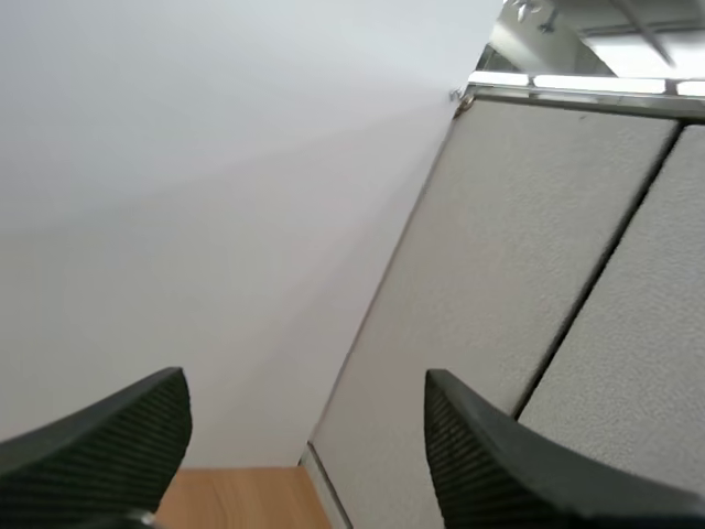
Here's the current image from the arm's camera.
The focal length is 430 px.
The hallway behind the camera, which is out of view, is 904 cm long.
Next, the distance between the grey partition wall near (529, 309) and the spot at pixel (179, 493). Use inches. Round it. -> 20
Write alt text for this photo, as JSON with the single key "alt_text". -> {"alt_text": "Two dark ridged gripper fingers in front of a corner where a smooth plain wall meets a textured panel, with a bit of wood-toned surface below."}
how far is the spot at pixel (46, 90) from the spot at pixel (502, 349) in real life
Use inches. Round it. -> 20
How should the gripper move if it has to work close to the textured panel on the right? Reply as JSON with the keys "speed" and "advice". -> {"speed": "slow", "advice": "Approach gently and avoid scraping the fingers along the panel's surface."}
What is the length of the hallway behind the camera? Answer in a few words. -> 904 cm
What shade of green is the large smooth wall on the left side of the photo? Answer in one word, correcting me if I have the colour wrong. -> White
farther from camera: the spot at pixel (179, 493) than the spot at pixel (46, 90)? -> yes
